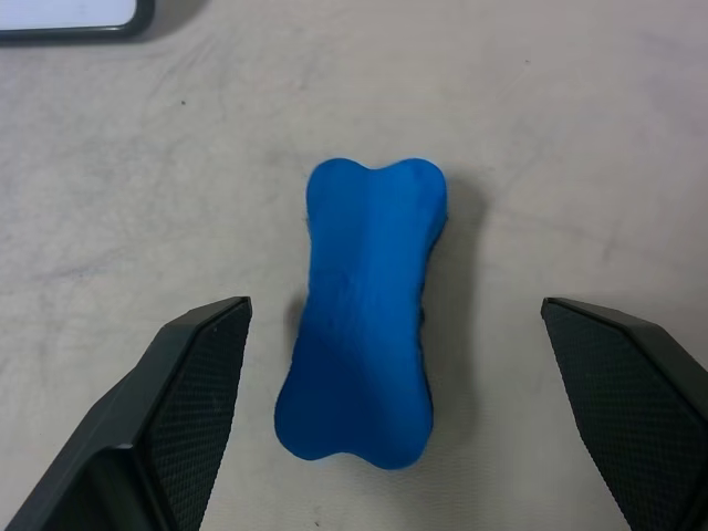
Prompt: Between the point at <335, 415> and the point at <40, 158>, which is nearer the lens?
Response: the point at <335, 415>

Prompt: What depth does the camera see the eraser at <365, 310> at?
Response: 100 mm

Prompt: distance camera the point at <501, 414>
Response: 103 mm

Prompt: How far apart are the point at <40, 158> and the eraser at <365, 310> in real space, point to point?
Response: 118 mm

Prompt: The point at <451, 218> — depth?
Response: 118 mm

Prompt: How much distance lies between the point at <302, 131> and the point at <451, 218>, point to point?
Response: 51 mm

